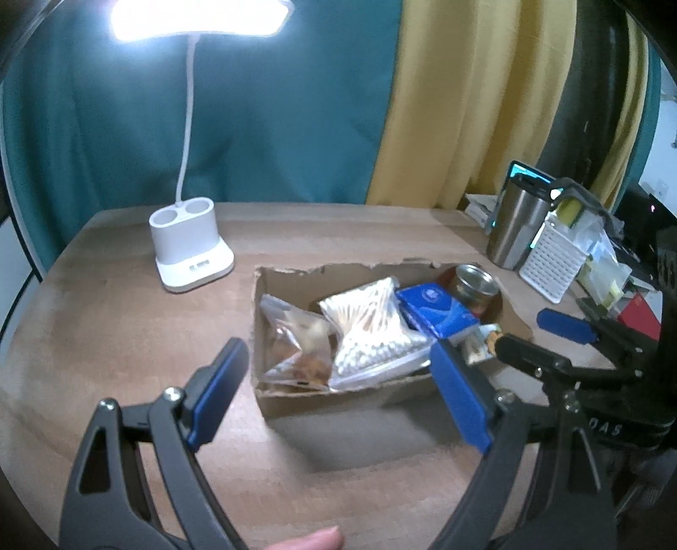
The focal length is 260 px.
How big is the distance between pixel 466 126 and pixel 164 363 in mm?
611

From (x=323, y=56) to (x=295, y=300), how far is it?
1.183 feet

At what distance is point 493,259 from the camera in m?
0.404

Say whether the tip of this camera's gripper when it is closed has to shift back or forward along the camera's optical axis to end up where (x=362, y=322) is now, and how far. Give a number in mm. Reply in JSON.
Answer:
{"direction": "forward", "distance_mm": 67}

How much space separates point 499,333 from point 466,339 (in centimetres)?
5.2

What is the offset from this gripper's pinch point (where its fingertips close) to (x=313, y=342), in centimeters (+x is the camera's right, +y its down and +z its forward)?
(-1.8, 2.0, 6.7)

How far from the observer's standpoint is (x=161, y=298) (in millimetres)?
259

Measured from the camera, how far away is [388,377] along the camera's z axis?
176 mm

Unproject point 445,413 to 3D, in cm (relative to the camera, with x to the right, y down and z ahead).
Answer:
(10.3, 13.3, 20.3)

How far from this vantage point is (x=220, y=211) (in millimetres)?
427

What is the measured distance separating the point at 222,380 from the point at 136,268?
1.047 feet

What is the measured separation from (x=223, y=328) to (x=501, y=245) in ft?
1.442

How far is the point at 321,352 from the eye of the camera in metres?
0.196

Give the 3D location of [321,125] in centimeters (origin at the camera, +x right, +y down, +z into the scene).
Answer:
(-2.5, -24.7, 38.0)

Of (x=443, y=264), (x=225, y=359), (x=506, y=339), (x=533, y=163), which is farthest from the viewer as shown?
(x=533, y=163)

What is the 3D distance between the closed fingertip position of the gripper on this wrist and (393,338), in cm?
6.7

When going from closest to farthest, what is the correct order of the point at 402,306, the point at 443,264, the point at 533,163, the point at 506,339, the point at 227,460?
the point at 506,339
the point at 227,460
the point at 402,306
the point at 443,264
the point at 533,163

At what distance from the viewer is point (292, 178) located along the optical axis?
1.462ft

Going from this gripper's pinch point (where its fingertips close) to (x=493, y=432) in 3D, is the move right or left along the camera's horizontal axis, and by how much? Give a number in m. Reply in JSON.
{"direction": "right", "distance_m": 0.047}

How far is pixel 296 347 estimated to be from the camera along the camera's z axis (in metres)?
0.185

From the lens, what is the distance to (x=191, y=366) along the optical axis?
0.207 meters

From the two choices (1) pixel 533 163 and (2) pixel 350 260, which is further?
(1) pixel 533 163

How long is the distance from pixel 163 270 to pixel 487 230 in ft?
1.947

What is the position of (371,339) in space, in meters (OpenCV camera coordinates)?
(0.026, 0.049, 0.185)

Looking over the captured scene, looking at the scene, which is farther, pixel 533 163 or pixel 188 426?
pixel 533 163

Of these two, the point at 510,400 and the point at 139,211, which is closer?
the point at 510,400

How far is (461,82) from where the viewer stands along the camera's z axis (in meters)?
0.319
